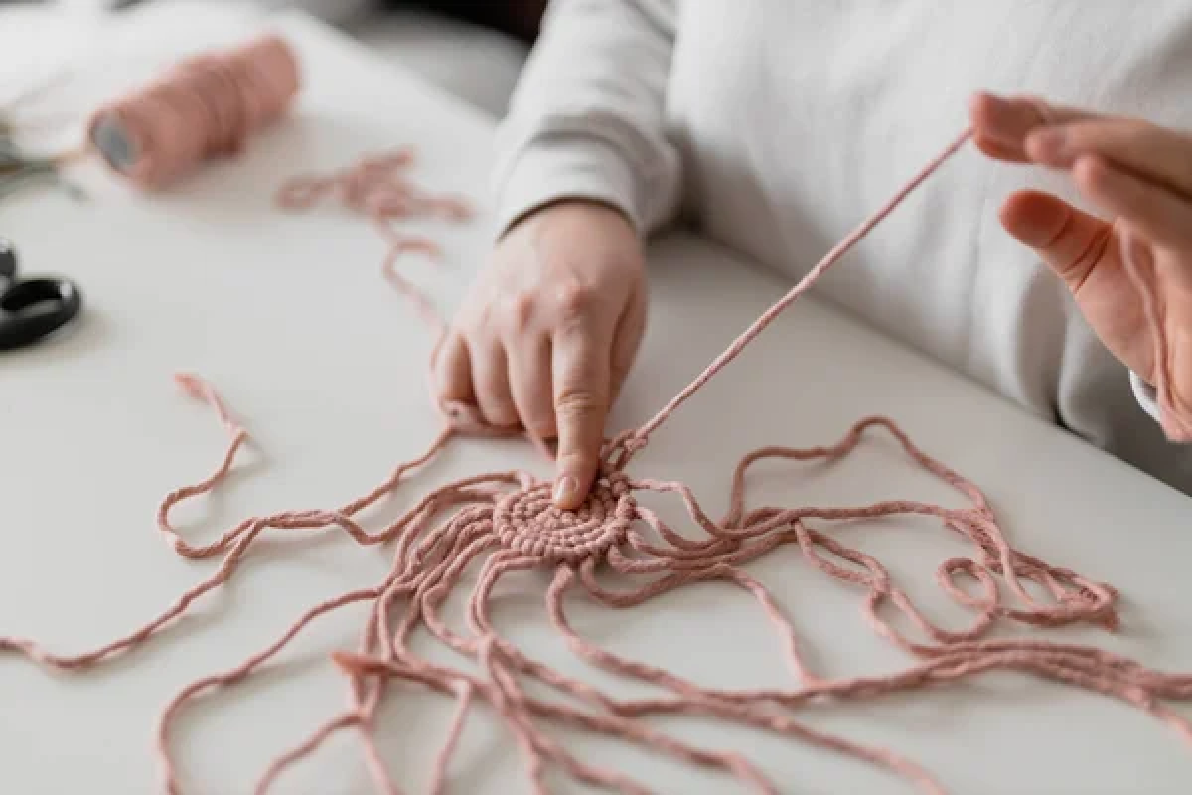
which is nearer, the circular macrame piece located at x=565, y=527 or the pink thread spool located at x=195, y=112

The circular macrame piece

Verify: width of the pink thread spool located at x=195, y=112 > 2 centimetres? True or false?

True

